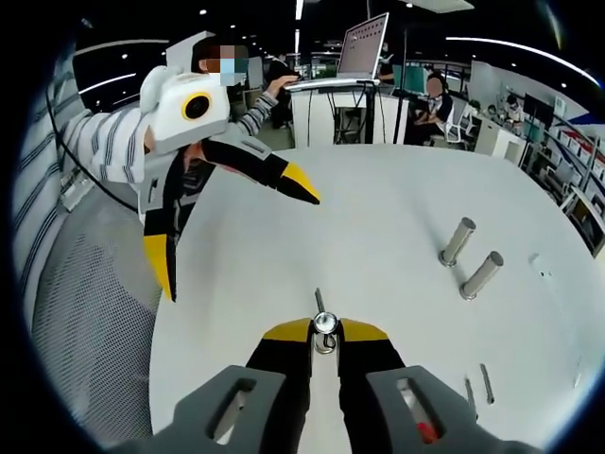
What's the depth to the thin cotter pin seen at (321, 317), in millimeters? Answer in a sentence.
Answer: The distance between the lens and the thin cotter pin seen at (321, 317) is 109 mm.
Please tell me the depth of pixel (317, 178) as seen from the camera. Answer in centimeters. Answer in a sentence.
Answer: The distance from the camera to pixel (317, 178) is 36.7 cm.
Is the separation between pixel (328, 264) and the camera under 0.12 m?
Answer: No
